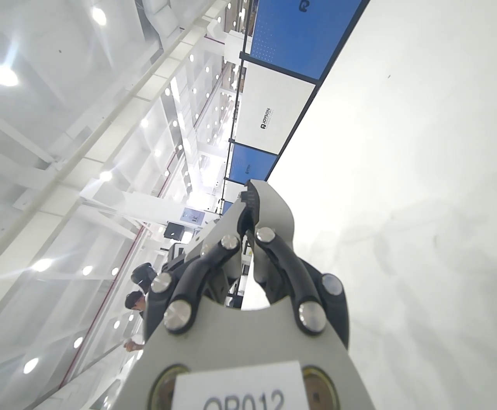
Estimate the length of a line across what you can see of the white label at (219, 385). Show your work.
Real span ≈ 3.6 cm
Endpoints: (174, 385), (304, 385)
Span in the image = 304 − 174 = 130 px
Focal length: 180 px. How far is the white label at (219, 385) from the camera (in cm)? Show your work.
Distance = focal length × real span ÷ span in the image = 180 × 3.6 ÷ 130 = 5.0 cm
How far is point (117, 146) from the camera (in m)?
4.284
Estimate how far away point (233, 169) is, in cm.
371.1
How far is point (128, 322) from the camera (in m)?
5.772
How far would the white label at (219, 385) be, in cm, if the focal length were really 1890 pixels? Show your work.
Distance = focal length × real span ÷ span in the image = 1890 × 3.6 ÷ 130 = 52.3 cm
